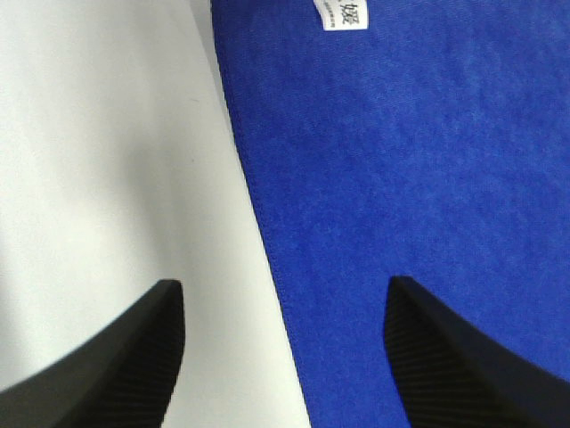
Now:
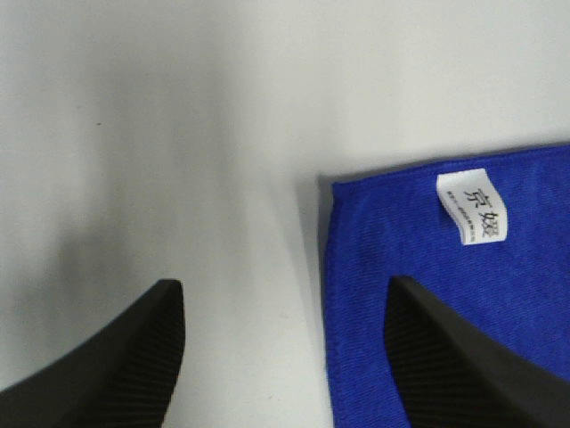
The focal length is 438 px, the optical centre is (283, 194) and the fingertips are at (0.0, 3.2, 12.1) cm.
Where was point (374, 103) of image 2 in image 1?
out of view
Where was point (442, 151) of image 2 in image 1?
out of view
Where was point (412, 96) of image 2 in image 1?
out of view
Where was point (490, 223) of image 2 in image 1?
[349, 12]
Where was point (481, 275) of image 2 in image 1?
[360, 67]
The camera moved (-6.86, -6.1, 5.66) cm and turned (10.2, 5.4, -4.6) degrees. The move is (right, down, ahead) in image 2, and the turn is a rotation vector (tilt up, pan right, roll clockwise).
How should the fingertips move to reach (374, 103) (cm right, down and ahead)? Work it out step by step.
Same point in image 1: out of view, so can't triangulate
Depth by eye ≈ 18.6 cm
Right of the camera = (x - centre x) × depth / focal length = (374 - 283) × 18.6 / 438 = 3.9 cm
Down from the camera = (y - centre y) × depth / focal length = (103 - 194) × 18.6 / 438 = -3.9 cm
From the fingertips = (right, down, depth) - fingertips = (3.9, -3.9, 18.6) - (0.0, 3.2, 12.1) = (3.9, -7.1, 6.5) cm
Would closing now pinch that exact spot? no
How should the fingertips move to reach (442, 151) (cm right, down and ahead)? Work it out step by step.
Same point in image 1: out of view, so can't triangulate
Depth by eye ≈ 19.8 cm
Right of the camera = (x - centre x) × depth / focal length = (442 - 283) × 19.8 / 438 = 7.2 cm
Down from the camera = (y - centre y) × depth / focal length = (151 - 194) × 19.8 / 438 = -1.9 cm
From the fingertips = (right, down, depth) - fingertips = (7.2, -1.9, 19.8) - (0.0, 3.2, 12.1) = (7.2, -5.1, 7.7) cm
Would closing now pinch that exact spot? no
